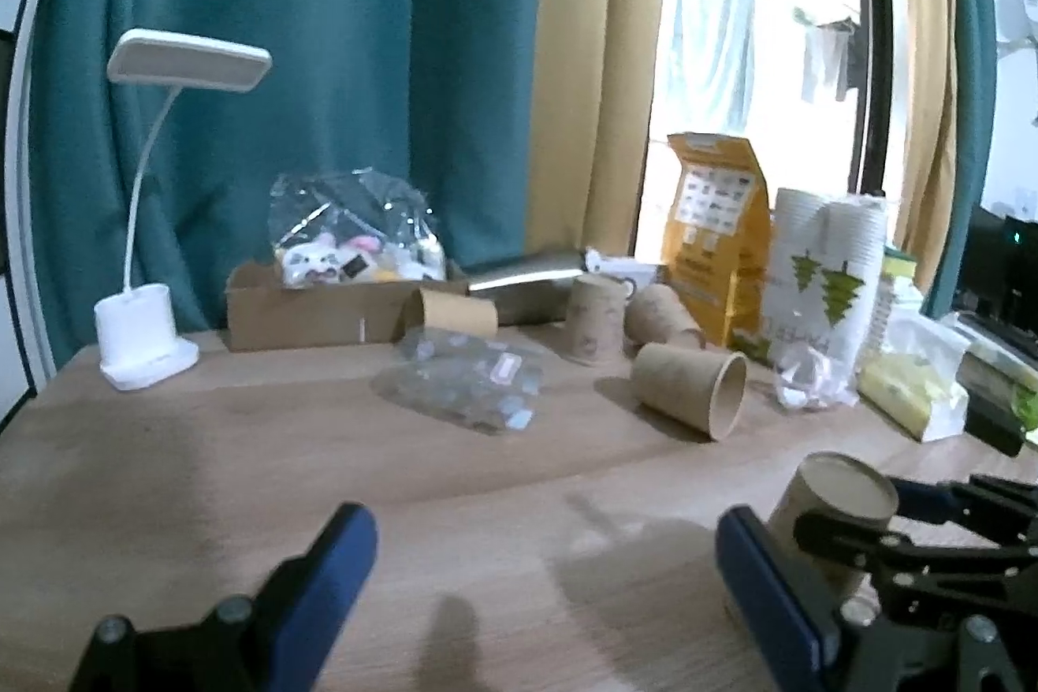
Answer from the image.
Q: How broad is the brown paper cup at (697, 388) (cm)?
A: 5.6 cm.
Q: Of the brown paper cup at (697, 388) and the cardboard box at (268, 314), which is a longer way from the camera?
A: The cardboard box.
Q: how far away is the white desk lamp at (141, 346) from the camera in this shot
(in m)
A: 0.351 m.
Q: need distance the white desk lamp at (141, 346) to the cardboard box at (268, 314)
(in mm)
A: 143 mm.
